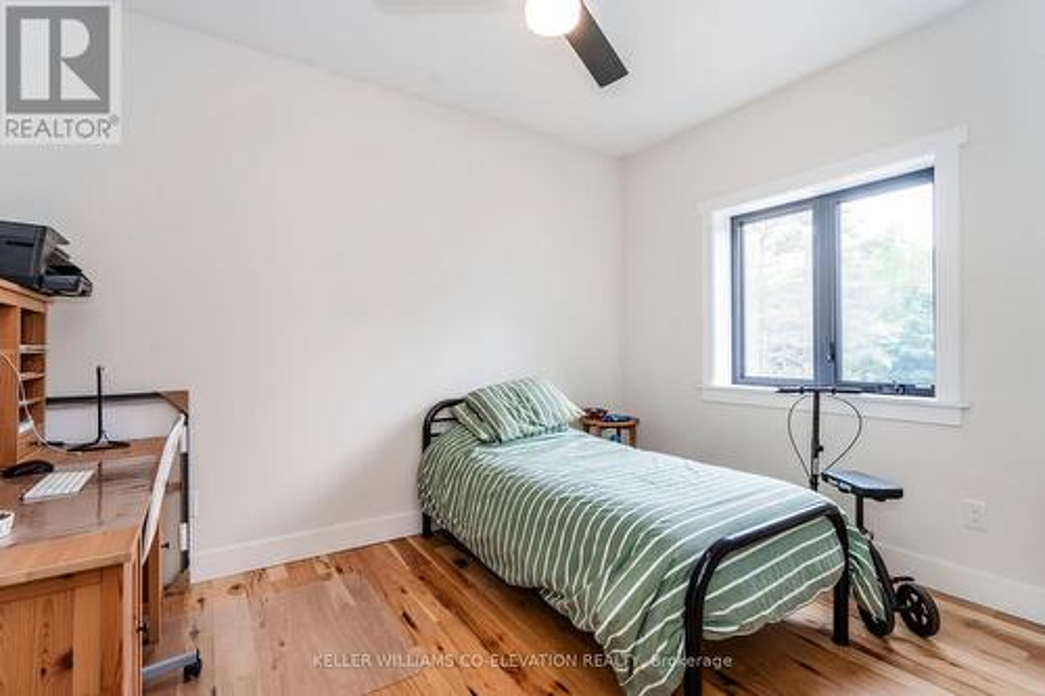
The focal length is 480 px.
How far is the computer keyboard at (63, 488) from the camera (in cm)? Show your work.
Opposite edges: (26, 490), (91, 478)
Real size ≈ 19.2 cm
Size in the image = √((91 - 26)² + (490 - 478)²) = 66 px
Distance from the camera = focal length · real size / size in the image = 480 · 19.2 / 66 = 139.6 cm
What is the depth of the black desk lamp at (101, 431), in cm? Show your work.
Opposite edges: (101, 365), (70, 452)
Real size ≈ 38.9 cm
Size in the image = √((101 - 70)² + (452 - 365)²) = 92 px
Distance from the camera = focal length · real size / size in the image = 480 · 38.9 / 92 = 203.0 cm
